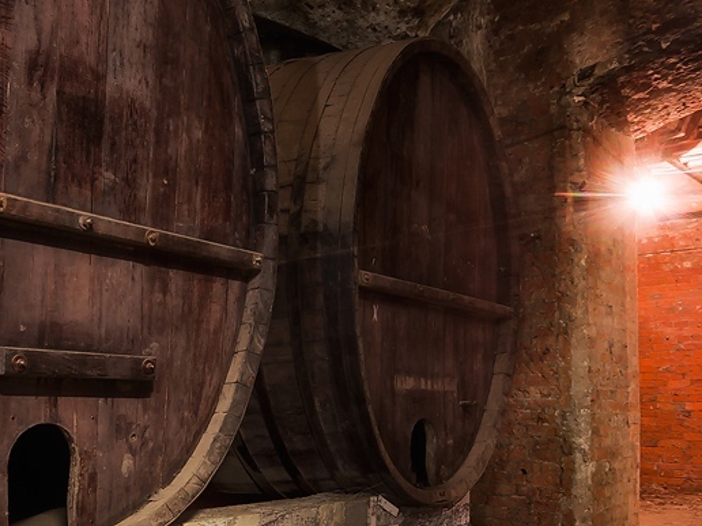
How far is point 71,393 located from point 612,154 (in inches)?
158

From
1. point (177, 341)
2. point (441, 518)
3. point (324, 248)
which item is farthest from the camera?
point (441, 518)

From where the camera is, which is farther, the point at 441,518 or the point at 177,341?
the point at 441,518

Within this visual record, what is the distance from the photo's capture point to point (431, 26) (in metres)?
5.54

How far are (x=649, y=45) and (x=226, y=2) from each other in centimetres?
276

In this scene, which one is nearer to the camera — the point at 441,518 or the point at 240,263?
the point at 240,263

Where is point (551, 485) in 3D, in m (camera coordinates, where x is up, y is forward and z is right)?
(-1.14, 5.01, 1.02)

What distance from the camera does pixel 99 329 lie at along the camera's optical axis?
242 cm

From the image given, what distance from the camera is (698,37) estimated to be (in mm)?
4718

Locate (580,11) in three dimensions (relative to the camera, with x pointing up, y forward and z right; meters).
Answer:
(1.35, 5.07, 1.23)

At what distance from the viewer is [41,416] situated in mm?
2252

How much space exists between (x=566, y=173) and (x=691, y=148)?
8.26ft

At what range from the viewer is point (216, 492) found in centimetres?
367

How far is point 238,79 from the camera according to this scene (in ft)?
9.66

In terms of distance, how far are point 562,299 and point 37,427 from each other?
3192 millimetres

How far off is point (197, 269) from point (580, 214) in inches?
115

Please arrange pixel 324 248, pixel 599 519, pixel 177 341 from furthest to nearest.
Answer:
pixel 599 519 > pixel 324 248 > pixel 177 341

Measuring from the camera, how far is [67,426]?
233 centimetres

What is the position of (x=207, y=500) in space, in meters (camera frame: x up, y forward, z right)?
(-0.88, 3.55, -0.53)

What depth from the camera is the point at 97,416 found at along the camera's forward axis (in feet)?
7.92

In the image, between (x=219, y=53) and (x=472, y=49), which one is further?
(x=472, y=49)

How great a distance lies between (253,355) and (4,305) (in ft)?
2.96

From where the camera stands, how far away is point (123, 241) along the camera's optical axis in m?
2.44
